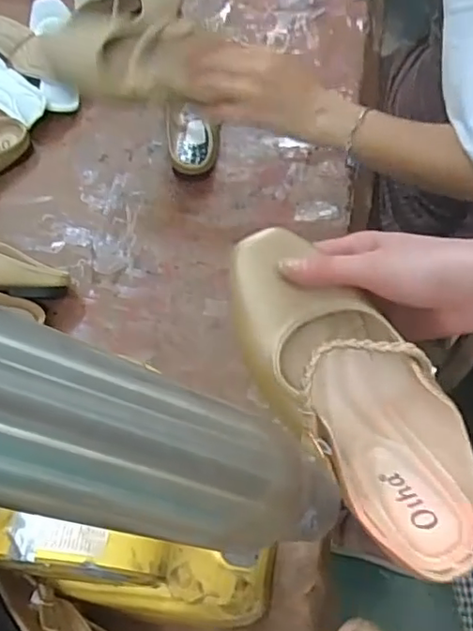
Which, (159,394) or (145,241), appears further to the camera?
(145,241)

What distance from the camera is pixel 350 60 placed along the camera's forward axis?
0.816 meters

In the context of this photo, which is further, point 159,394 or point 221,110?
point 221,110

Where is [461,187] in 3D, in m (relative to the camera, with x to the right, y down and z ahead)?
(0.211, -0.121, 0.576)

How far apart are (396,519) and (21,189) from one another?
1.901 feet

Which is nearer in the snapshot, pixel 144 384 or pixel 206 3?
pixel 144 384

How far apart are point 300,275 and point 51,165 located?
0.470 metres

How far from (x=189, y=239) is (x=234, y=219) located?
0.059 meters

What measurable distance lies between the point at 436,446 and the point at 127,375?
0.683ft

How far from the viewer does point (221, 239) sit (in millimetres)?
696

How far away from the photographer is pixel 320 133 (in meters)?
0.593

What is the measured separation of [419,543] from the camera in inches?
12.67

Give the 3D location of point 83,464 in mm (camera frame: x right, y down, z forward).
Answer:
(-46, 45, 177)

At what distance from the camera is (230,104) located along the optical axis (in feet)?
1.932

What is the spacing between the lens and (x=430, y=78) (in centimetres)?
83.3

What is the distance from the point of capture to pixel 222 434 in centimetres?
22.0

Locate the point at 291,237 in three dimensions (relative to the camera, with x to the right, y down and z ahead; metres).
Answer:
(0.035, -0.050, 0.386)

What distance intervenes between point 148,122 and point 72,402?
2.066 feet

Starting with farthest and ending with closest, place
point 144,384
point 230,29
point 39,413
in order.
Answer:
point 230,29 > point 144,384 > point 39,413

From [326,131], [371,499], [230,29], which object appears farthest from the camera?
[230,29]

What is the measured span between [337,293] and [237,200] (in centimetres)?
37.4

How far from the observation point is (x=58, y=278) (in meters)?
0.607

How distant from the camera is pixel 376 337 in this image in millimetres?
382
